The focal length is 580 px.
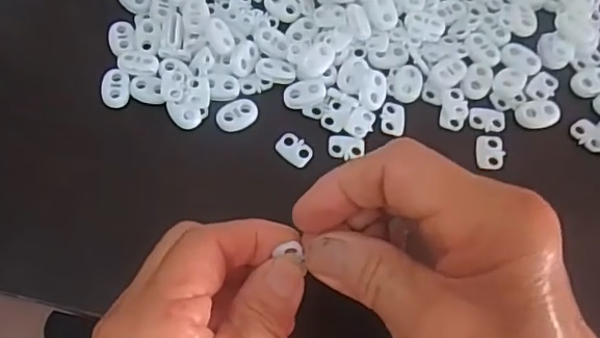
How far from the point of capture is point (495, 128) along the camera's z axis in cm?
33.1

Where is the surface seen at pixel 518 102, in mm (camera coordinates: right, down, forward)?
(116, -36, 338)

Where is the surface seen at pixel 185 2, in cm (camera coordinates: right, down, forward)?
(-6.5, -9.4, 32.3)

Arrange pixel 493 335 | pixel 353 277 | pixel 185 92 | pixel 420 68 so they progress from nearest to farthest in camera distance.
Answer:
pixel 493 335 → pixel 353 277 → pixel 185 92 → pixel 420 68

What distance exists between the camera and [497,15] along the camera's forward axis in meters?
0.354

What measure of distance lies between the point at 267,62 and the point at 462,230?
16.9 centimetres

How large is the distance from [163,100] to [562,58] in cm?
22.1

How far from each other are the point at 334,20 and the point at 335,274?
173mm

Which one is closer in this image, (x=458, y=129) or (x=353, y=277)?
(x=353, y=277)

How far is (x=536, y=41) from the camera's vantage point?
0.356 meters

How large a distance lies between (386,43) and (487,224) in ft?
0.581

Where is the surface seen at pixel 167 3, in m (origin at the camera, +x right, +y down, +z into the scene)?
(-0.076, -0.095, 0.324)

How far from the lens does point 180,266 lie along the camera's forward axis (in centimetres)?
18.9

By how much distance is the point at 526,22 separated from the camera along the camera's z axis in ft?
1.154

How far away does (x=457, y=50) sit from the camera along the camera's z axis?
34.4cm

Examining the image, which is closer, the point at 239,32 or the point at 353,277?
the point at 353,277

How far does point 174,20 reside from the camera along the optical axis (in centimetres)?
31.5

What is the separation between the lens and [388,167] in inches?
7.83

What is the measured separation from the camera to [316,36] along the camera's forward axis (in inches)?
13.04

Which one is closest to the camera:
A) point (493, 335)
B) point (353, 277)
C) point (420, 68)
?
point (493, 335)

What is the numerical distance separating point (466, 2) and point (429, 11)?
0.089 ft

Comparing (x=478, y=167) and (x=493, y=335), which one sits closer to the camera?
(x=493, y=335)
